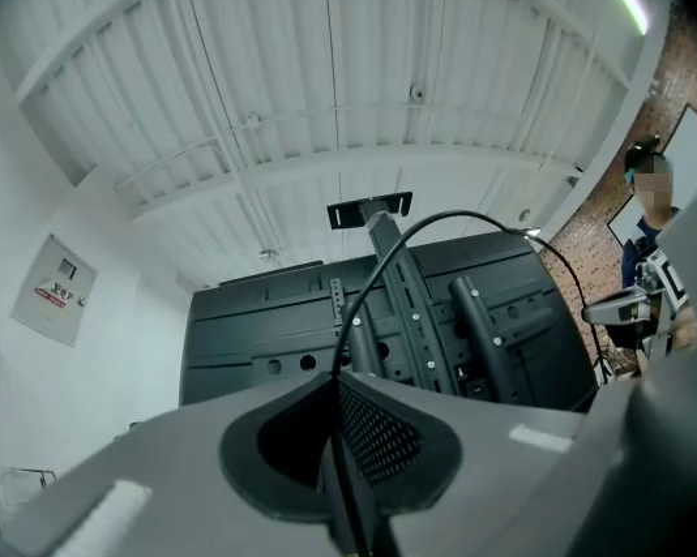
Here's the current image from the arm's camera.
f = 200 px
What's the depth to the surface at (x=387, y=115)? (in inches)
48.2 in

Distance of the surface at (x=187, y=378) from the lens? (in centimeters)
39.7 cm

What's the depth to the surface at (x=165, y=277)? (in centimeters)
171.3 cm

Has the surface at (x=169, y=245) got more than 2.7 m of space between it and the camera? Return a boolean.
False

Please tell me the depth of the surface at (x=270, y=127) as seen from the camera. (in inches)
44.3 in

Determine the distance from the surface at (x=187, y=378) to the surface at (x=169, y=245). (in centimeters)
217.1 cm

